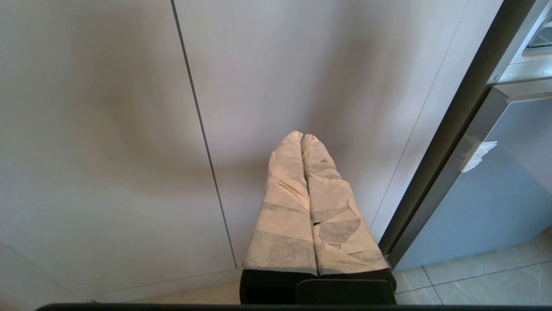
**Question:** What's the depth of the cupboard doors located at (108,129) in this frame, in inches?
**Answer:** 17.6 inches

**Question:** Is the surface at (356,147) nearer than 59 inches to the camera or not? Reply YES or NO.
**Answer:** YES

**Question:** I want to know how far the surface at (331,133) is from the surface at (100,78). Give it in inches.
**Answer:** 15.6 inches

**Question:** does the surface at (331,133) sit further than 50 inches away from the lens
Reply YES or NO.
**Answer:** NO

